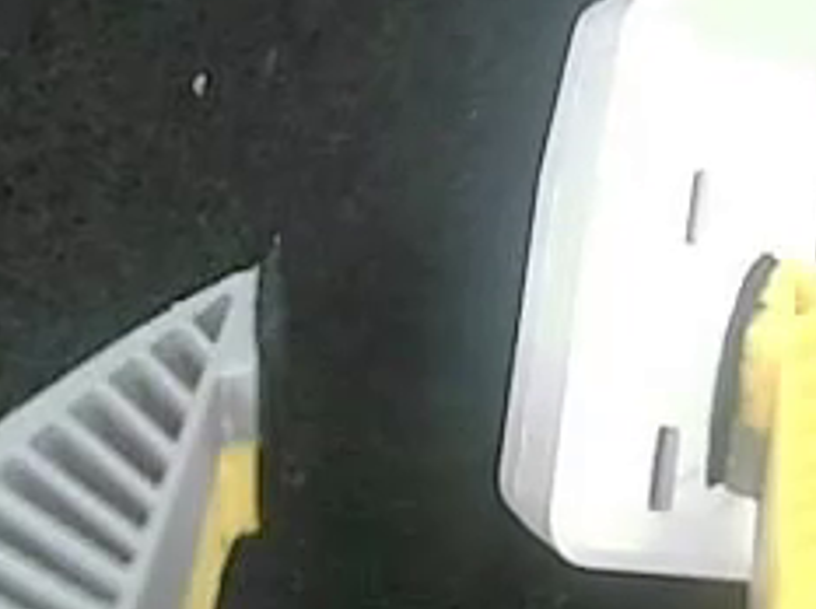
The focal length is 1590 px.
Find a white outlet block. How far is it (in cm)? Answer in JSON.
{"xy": [695, 155], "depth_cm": 13.3}
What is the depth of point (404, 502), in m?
0.149
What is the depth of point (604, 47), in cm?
13.7
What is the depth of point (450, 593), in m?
0.150
